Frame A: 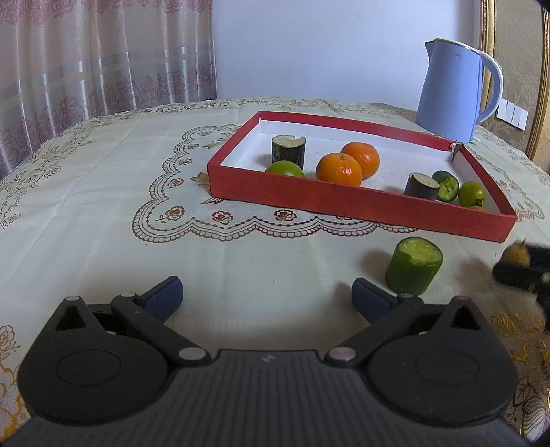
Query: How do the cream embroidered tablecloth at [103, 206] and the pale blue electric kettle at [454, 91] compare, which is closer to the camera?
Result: the cream embroidered tablecloth
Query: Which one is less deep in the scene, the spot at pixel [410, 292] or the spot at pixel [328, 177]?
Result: the spot at pixel [410, 292]
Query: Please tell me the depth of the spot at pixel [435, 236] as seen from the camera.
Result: 19.6 cm
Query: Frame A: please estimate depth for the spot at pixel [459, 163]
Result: 29.8 cm
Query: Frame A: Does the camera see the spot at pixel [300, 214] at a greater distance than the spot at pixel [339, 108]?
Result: no
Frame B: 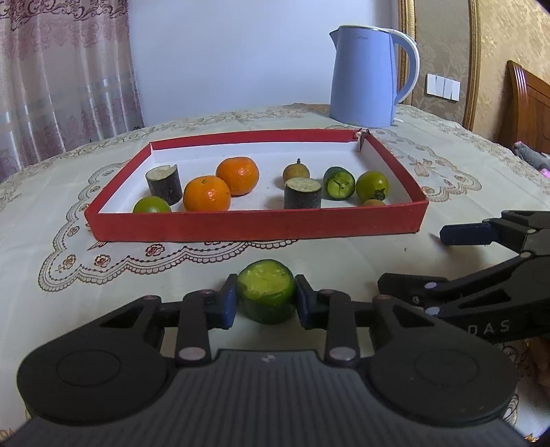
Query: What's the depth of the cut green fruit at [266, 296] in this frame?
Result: 12.7 cm
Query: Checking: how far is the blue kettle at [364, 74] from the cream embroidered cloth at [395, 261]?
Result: 43.2 cm
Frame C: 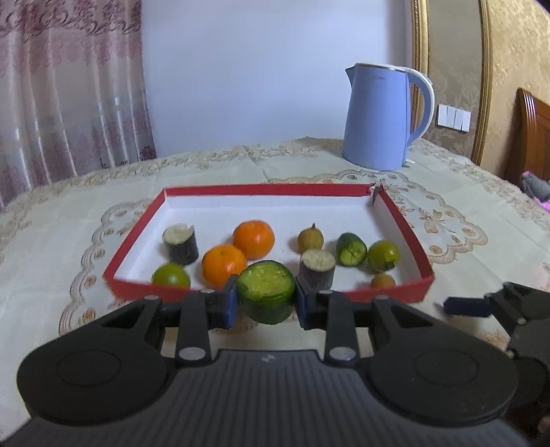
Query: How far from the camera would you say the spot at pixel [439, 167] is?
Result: 54.0 cm
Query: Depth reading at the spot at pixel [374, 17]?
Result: 74.5 cm
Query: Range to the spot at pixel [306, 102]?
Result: 102.6 cm
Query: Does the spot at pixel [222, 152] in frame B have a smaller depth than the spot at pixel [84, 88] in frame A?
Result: yes
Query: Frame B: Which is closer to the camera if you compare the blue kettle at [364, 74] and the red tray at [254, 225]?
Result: the red tray
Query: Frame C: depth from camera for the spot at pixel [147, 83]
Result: 103.3 cm
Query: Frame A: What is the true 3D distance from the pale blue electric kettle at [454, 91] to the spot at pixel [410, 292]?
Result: 50.5 cm
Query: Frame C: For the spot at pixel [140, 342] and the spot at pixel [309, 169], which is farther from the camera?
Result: the spot at pixel [309, 169]
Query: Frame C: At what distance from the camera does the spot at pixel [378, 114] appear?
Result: 46.3 cm
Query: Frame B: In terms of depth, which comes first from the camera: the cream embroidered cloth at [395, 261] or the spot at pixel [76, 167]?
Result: the cream embroidered cloth at [395, 261]
